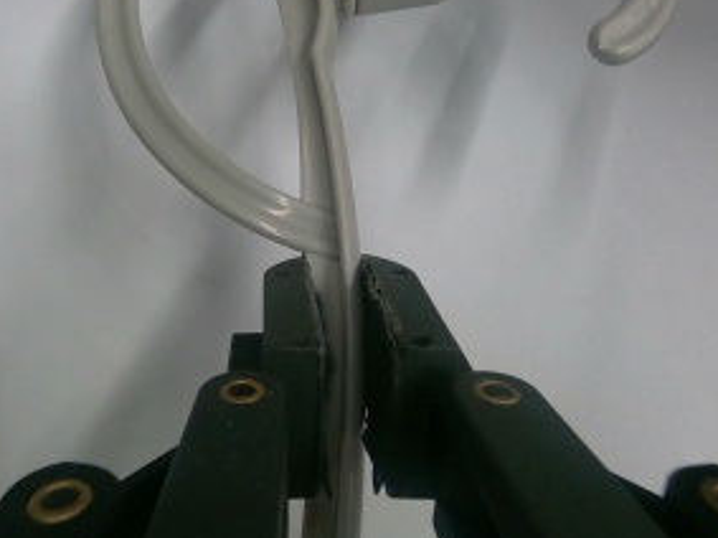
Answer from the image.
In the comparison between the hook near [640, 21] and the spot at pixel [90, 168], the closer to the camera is the spot at pixel [90, 168].
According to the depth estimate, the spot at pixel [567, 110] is 19.7 cm from the camera.
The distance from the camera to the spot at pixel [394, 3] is 15.1 cm.
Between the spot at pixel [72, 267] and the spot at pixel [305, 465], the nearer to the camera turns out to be the spot at pixel [305, 465].
